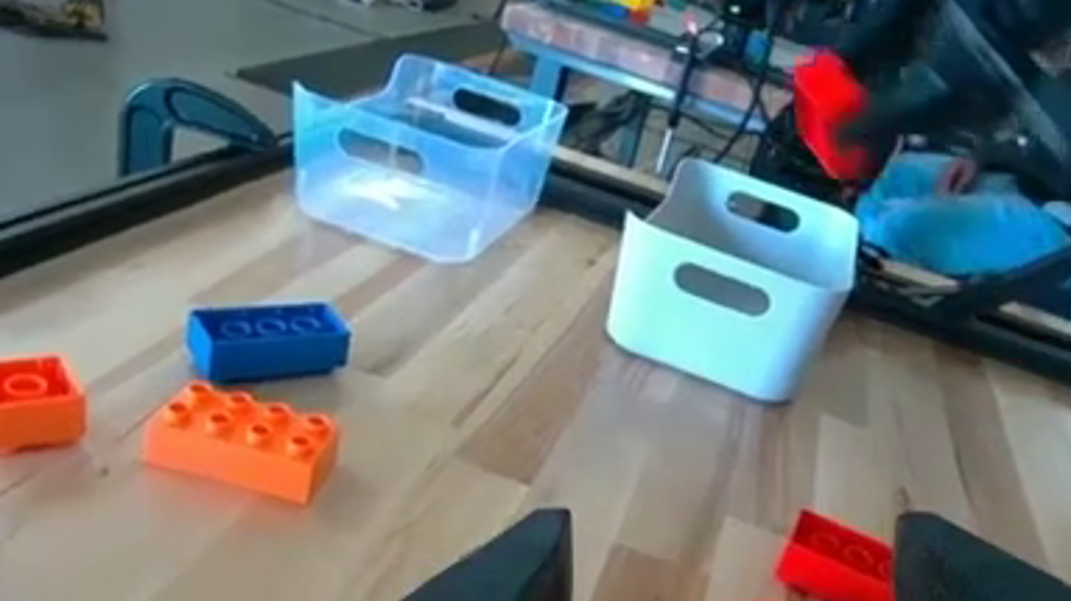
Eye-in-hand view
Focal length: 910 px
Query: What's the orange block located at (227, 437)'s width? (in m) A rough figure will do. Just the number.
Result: 0.04
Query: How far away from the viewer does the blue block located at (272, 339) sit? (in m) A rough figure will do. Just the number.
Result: 0.41
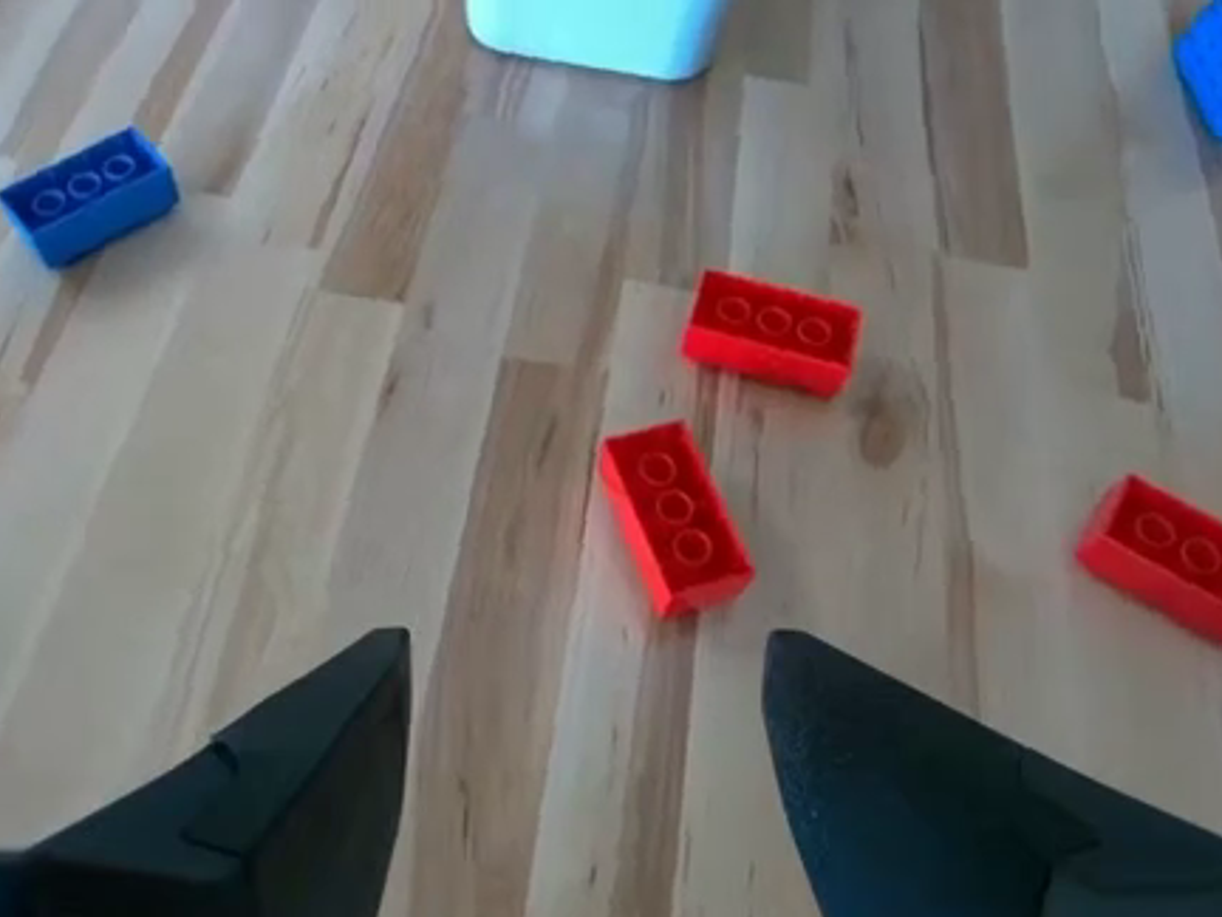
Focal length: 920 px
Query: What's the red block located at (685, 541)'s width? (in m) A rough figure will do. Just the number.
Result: 0.04
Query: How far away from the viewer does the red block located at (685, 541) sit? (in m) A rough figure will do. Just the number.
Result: 0.32
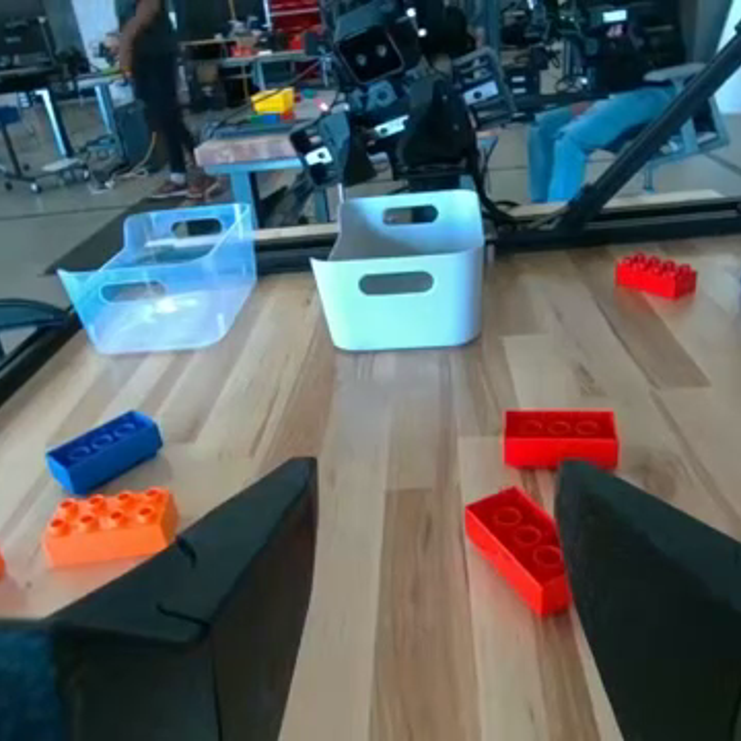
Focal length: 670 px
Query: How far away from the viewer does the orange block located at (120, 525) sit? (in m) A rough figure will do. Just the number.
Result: 0.36
